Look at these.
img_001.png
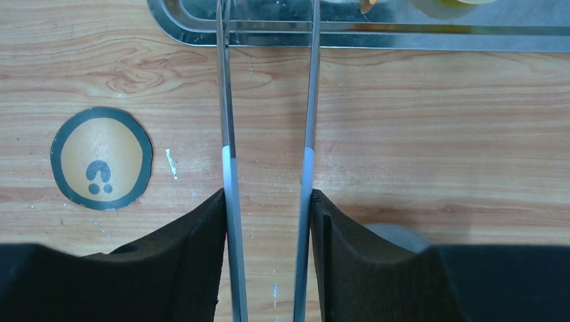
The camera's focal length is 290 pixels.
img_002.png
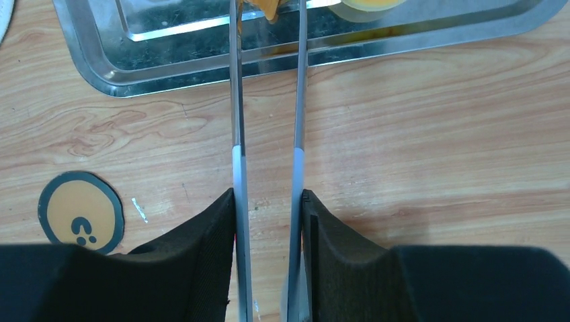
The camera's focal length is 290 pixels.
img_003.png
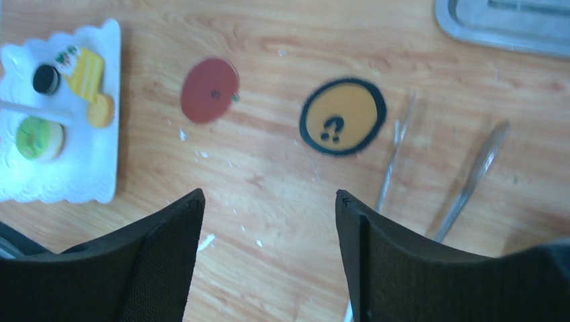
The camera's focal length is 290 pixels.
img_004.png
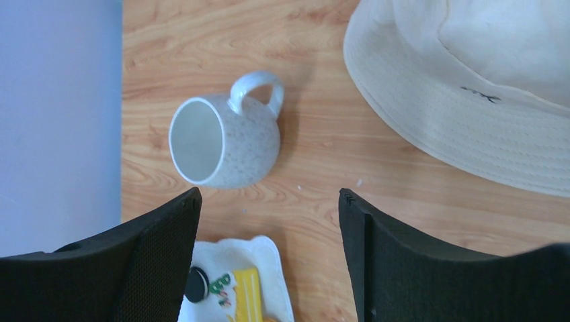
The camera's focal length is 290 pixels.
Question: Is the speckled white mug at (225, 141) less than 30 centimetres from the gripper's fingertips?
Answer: yes

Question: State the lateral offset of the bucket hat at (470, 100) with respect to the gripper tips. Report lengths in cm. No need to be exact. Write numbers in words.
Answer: right: fourteen centimetres

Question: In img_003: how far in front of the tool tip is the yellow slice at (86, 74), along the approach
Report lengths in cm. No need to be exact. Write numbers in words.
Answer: twenty-six centimetres

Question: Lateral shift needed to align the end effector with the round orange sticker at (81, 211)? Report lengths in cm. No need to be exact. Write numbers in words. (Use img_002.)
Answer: left: eighteen centimetres

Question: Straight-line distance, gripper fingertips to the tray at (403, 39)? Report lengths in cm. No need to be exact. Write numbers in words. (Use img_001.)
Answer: fifteen centimetres

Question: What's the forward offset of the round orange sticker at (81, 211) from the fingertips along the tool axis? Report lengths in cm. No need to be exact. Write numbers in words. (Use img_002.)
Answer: five centimetres

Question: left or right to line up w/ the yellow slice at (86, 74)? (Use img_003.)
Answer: left

